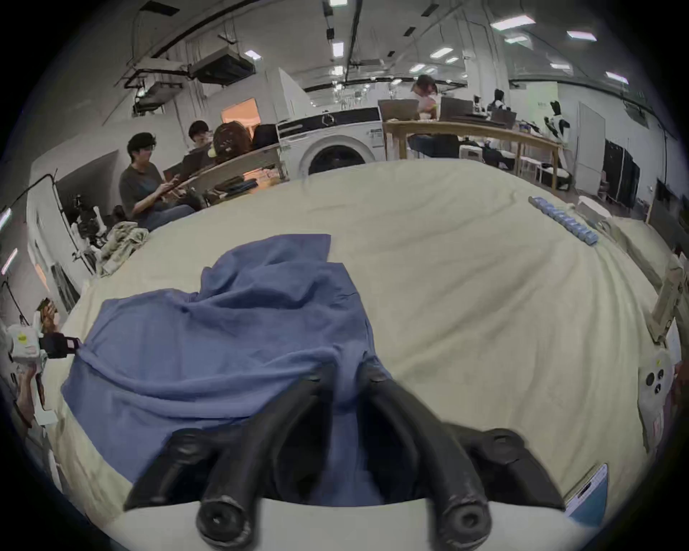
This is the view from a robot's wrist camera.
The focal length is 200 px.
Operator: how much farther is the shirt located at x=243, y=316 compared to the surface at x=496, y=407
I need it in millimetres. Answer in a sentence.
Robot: The distance from the camera to the shirt located at x=243, y=316 exceeds that to the surface at x=496, y=407 by 80 millimetres.
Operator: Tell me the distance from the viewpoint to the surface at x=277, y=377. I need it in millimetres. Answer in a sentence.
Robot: The distance between the lens and the surface at x=277, y=377 is 115 millimetres.
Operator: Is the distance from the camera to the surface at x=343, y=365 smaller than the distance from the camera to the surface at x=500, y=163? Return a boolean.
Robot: true
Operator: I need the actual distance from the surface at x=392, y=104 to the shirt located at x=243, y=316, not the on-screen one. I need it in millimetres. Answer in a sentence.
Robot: The Euclidean distance from the surface at x=392, y=104 to the shirt located at x=243, y=316 measures 1594 millimetres.
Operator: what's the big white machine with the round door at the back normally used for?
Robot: it's normally used for washing clothes.
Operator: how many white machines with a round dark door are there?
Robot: there's one.
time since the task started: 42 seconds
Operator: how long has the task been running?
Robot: 42 seconds
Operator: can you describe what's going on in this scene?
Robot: a gripper is holding part of a piece of blue fabric on a surface covered with a cream cloth, and another robot arm is at the left edge. behind it is a bright indoor workspace with people sitting around, some tables with laptops and a white front-loading machine.
